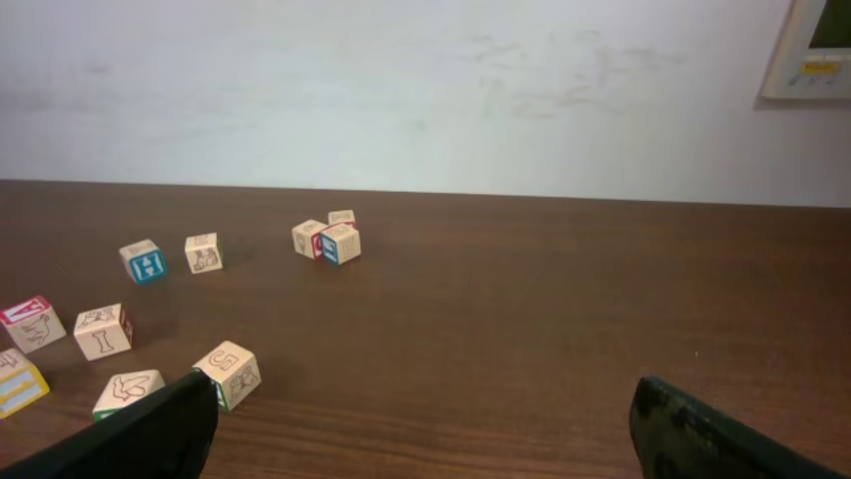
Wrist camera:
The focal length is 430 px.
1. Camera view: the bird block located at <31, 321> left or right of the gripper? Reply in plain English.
To bring the tool in line with the bird block located at <31, 321>, nudge it left.
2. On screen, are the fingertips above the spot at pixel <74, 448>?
Yes.
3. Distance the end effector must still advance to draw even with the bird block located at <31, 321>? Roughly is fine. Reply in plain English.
Measured along the approach axis, the fingertips are short of the bird block located at <31, 321> by 21 cm.
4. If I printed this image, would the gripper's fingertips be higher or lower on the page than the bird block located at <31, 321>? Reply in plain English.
The gripper's fingertips are lower in the image.
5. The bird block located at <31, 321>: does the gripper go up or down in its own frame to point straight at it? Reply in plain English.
For pointing at the bird block located at <31, 321>, the required vertical shift in the tool frame is down.
